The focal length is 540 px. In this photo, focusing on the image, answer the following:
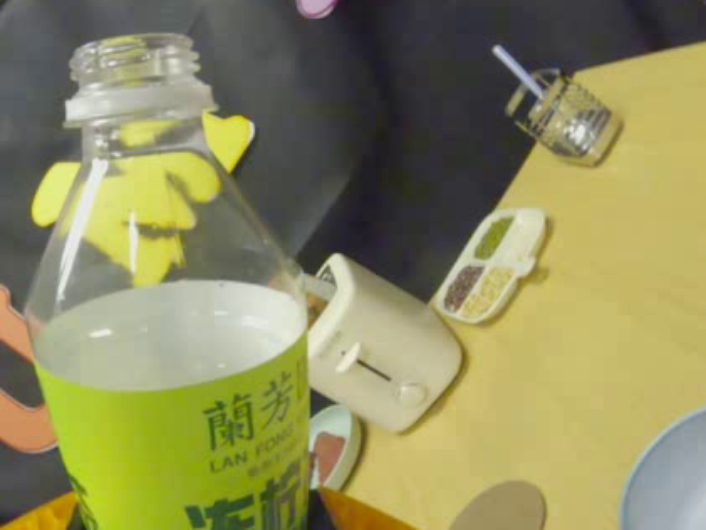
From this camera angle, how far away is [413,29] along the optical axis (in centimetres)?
78.1

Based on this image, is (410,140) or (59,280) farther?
(410,140)

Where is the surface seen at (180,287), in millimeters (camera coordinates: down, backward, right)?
(5, -95, -31)

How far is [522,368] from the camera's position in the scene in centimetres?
51.9

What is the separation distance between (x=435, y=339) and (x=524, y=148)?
0.446 meters

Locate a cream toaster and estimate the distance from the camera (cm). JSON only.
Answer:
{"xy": [381, 342], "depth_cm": 54.8}

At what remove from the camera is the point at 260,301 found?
0.335 ft

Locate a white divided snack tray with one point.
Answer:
(490, 265)

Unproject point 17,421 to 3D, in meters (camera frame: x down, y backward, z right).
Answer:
(0.348, -0.834, -0.612)

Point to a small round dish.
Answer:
(334, 446)

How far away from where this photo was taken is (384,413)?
0.574m

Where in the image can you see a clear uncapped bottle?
[175,396]

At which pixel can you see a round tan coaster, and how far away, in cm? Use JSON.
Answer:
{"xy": [497, 525], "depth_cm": 37.1}

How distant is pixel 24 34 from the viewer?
68.9 cm

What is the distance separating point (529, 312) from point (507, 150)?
375mm

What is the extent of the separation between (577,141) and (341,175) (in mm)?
369

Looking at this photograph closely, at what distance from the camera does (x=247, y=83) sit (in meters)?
0.772

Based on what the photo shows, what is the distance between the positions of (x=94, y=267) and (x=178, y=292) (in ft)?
0.056

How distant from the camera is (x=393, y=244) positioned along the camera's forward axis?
849 mm

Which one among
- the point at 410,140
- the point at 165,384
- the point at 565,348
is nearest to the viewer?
the point at 165,384

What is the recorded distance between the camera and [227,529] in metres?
0.101

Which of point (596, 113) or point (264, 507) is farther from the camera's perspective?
point (596, 113)

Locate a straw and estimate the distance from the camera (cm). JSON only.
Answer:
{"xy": [520, 71], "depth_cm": 60.3}
